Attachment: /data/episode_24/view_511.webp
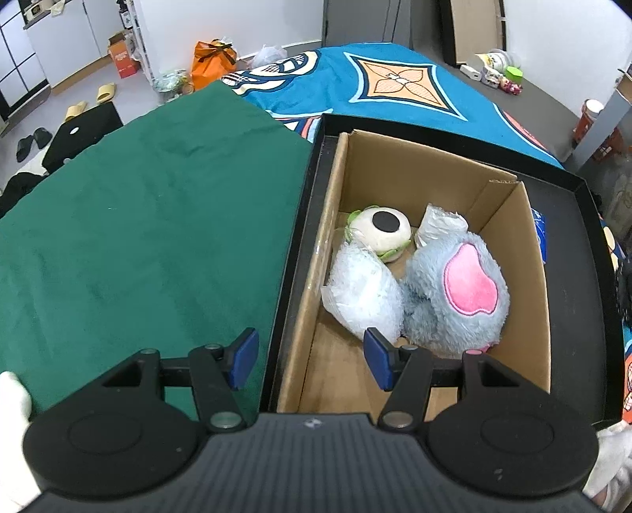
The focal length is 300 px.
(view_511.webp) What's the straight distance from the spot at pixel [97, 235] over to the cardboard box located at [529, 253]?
41.5 centimetres
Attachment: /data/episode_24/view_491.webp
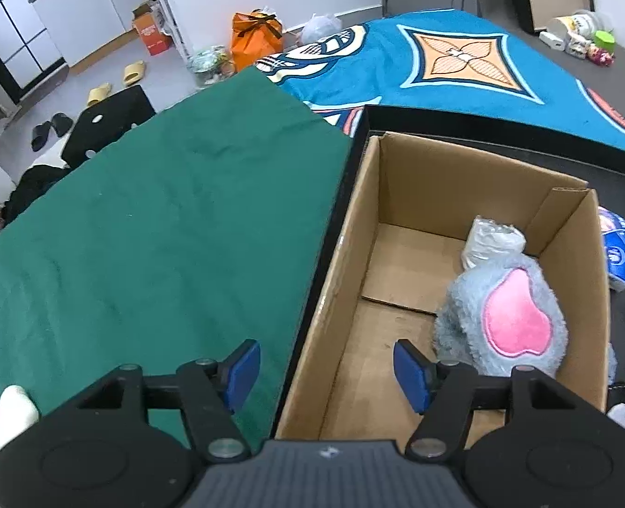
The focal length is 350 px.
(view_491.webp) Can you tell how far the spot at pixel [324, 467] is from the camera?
5.3 centimetres
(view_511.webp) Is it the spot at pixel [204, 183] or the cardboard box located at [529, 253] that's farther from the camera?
the spot at pixel [204, 183]
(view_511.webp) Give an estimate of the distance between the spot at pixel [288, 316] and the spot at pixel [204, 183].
18.4 centimetres
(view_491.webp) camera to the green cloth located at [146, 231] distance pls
33.6 centimetres
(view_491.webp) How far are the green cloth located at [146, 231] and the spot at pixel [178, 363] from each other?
15.1 centimetres
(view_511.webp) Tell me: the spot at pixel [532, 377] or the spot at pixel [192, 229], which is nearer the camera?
the spot at pixel [532, 377]
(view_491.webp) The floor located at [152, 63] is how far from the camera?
147.4 centimetres
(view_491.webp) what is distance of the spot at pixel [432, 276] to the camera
24.3 centimetres
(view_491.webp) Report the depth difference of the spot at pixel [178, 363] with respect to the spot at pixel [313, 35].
-82.7 centimetres
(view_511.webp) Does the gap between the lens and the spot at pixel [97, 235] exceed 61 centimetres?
no
